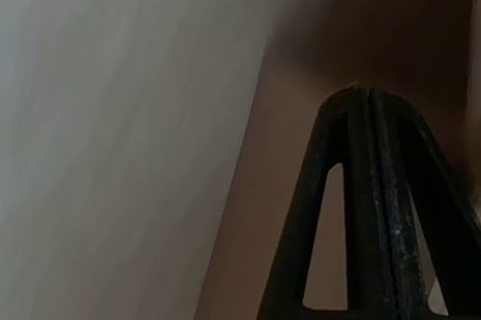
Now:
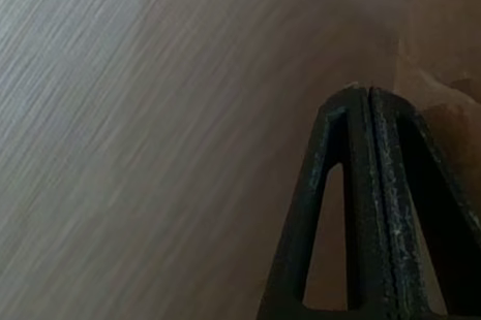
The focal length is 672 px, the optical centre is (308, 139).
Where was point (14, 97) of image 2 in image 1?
out of view
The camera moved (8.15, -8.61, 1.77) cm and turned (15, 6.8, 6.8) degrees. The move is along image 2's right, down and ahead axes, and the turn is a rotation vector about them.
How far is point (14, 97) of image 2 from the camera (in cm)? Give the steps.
In image 1: out of view, so can't triangulate
Depth by eye ~ 22.7 cm
